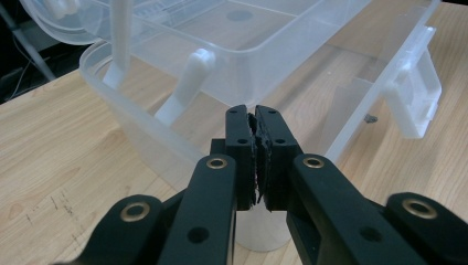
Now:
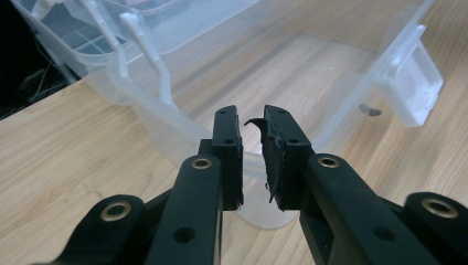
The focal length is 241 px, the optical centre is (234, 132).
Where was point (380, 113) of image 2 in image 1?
[376, 119]
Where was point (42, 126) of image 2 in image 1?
[7, 130]
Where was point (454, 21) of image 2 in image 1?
[444, 27]
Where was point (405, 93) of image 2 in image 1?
[408, 100]
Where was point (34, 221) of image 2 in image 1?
out of view
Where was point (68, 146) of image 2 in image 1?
[36, 153]
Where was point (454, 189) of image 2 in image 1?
[457, 203]
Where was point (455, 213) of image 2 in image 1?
on the gripper
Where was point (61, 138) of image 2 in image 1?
[28, 144]
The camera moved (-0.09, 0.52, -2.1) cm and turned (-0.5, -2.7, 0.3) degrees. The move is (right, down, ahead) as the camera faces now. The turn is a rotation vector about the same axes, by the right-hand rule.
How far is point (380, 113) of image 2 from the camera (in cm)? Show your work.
In image 1: (376, 119)
Lens distortion: small
Corrected for the turn = (376, 119) rotated by (0.5, 2.7, -0.3) degrees = (392, 116)
Shift in x = 392 − 380 = 12 px
Pixels from centre = 392 − 234 = 158 px
Depth = (focal length × move right − pixels from centre × move ahead) ÷ shift = (241 × (-0.09) − 158 × (-2.1)) ÷ 12 = (-21.69 − (-331.8)) ÷ 12 = 310.11 ÷ 12 = 25.8 cm
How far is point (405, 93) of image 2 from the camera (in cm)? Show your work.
In image 1: (408, 100)
Lens distortion: small
Corrected for the turn = (408, 100) rotated by (0.5, 2.7, -0.3) degrees = (426, 96)
Shift in x = 426 − 405 = 21 px
Pixels from centre = 426 − 234 = 192 px
Depth = (focal length × move right − pixels from centre × move ahead) ÷ shift = (241 × (-0.09) − 192 × (-2.1)) ÷ 21 = (-21.69 − (-403.2)) ÷ 21 = 381.51 ÷ 21 = 18.2 cm
